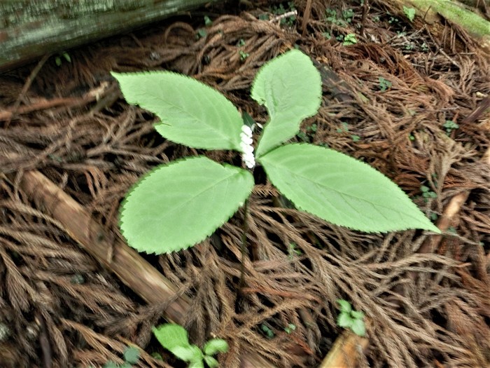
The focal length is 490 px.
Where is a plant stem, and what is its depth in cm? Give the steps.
Pixel: (243, 243)
Edge pixels: (240, 289), (247, 198)
Apparent size = √((247 − 240)² + (289 − 198)²) = 91 px
True size ≈ 5.8 cm
Distance = focal length × true size / apparent size = 490 × 5.8 / 91 = 31.2 cm
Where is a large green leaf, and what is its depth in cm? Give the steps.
Pixel: (341, 190)
Edge pixels: (262, 156), (438, 230)
Apparent size = √((438 − 262)² + (230 − 156)²) = 191 px
True size ≈ 10.5 cm
Distance = focal length × true size / apparent size = 490 × 10.5 / 191 = 26.9 cm
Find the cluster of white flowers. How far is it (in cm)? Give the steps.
Pixel: (247, 146)
Edge pixels: (244, 125), (250, 168)
Apparent size = √((250 − 244)² + (168 − 125)²) = 43 px
True size ≈ 2.6 cm
Distance = focal length × true size / apparent size = 490 × 2.6 / 43 = 29.6 cm
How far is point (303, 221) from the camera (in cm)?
40.5
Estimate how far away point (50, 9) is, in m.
0.404
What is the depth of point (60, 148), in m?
0.392
